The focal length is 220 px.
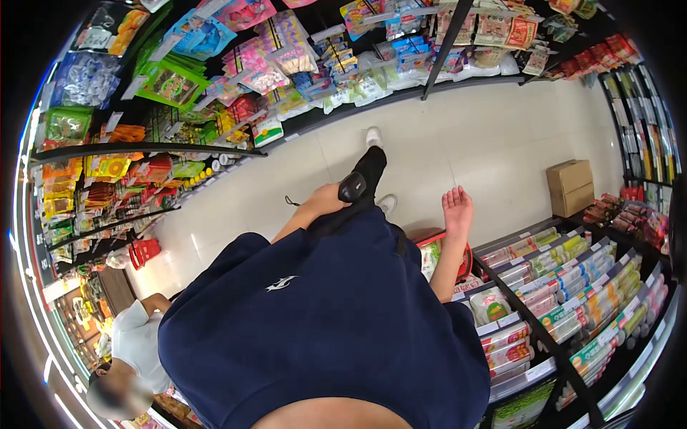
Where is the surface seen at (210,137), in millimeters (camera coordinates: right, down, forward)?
(-822, -538, 1024)

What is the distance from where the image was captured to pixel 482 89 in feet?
3.450

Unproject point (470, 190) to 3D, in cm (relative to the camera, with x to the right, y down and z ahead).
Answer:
(80.2, -25.8, 130.1)

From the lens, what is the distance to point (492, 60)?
76.7 centimetres

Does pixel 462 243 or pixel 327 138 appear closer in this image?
pixel 462 243

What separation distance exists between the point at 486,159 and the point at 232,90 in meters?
1.510

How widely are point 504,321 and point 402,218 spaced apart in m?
0.960

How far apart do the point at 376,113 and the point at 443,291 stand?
1.232 m

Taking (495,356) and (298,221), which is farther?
(495,356)

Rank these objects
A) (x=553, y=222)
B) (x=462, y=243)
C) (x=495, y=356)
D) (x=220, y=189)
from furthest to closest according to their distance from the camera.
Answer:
(x=220, y=189) → (x=553, y=222) → (x=495, y=356) → (x=462, y=243)

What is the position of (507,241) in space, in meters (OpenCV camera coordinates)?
(1.086, 0.089, 1.238)

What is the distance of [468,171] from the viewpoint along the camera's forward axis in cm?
127.5

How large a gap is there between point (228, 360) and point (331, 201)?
46.5 cm

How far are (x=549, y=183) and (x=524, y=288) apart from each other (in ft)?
3.238

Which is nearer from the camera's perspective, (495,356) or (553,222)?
(495,356)

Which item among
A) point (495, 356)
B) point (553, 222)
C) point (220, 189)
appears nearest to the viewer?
point (495, 356)

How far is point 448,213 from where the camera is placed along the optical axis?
0.548m

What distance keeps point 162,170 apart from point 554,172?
2.612m

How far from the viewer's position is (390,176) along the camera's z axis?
1.449m

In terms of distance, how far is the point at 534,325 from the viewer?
575 mm

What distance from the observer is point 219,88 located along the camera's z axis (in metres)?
0.654

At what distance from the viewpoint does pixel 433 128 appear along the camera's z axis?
1.271m

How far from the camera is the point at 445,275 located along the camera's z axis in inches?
18.92
